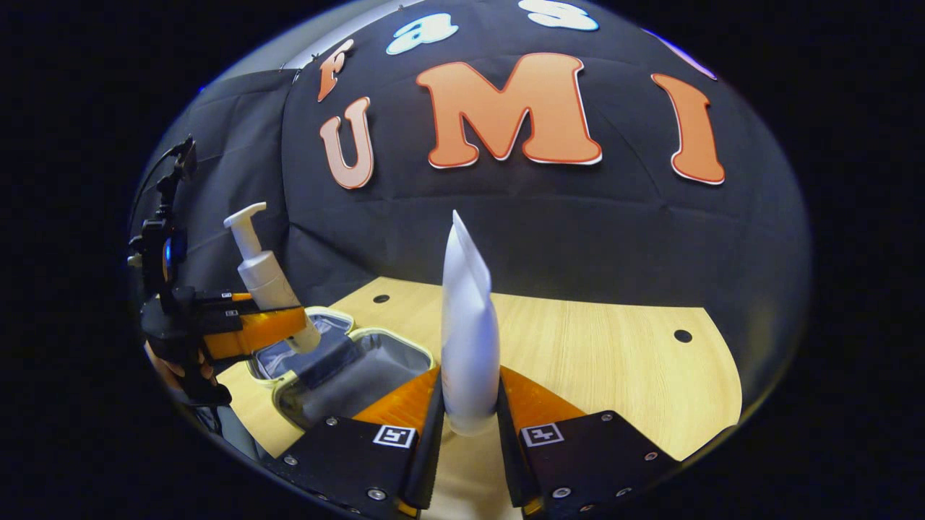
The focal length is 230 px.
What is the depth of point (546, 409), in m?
0.082
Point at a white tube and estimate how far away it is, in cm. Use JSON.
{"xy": [470, 354], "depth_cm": 8.9}
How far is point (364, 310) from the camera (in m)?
0.610
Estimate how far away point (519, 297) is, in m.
0.601
